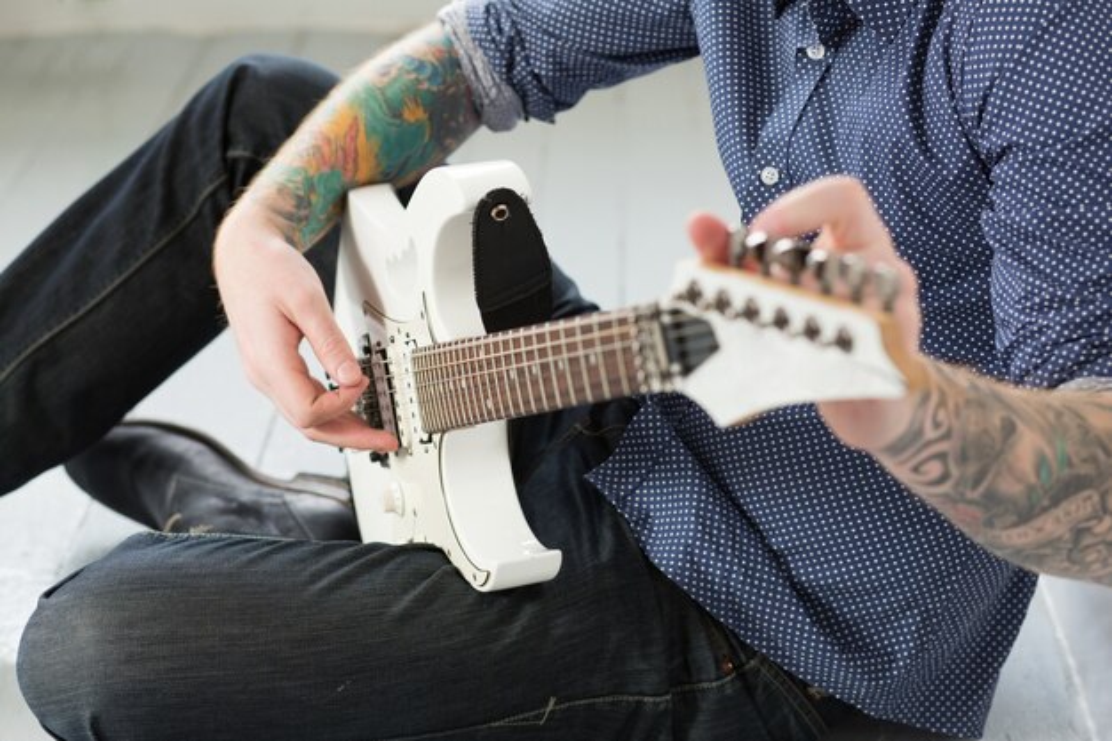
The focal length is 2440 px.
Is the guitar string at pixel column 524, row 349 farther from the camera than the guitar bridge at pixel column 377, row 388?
no
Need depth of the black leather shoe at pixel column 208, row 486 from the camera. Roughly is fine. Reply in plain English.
I'd say 2.1 meters.
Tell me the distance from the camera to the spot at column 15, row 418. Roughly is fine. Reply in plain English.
Maybe 1.9 meters.
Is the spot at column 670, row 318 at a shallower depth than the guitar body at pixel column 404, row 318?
yes
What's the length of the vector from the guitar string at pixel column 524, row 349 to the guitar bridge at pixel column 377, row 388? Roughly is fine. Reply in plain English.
Looks like 0.3 meters.
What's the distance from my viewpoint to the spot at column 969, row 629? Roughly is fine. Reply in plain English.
Depth: 1.7 meters.
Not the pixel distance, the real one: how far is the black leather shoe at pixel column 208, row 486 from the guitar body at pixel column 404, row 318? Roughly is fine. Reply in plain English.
Close to 0.4 meters.
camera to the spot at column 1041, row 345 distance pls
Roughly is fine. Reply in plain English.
It's roughly 1.5 meters from the lens.
